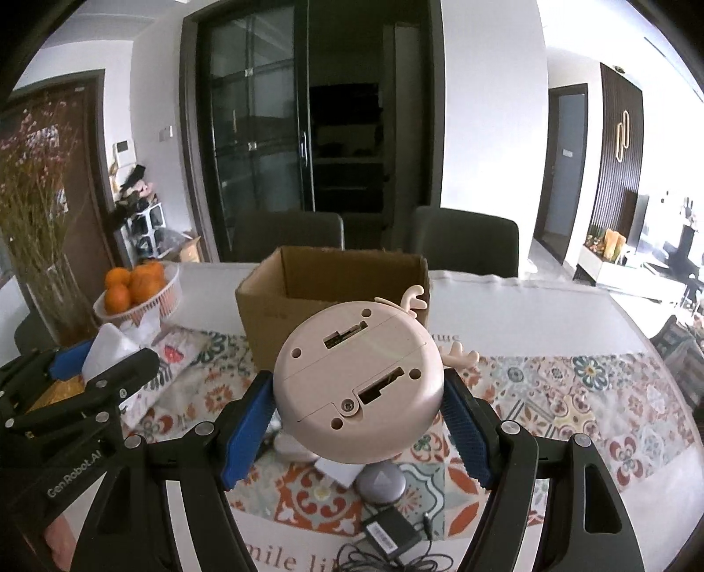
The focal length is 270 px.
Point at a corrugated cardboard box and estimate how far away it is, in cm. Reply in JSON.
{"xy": [297, 283], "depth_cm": 45.2}
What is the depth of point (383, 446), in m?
0.09
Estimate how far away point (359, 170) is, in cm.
153.3
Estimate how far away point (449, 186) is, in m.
1.28
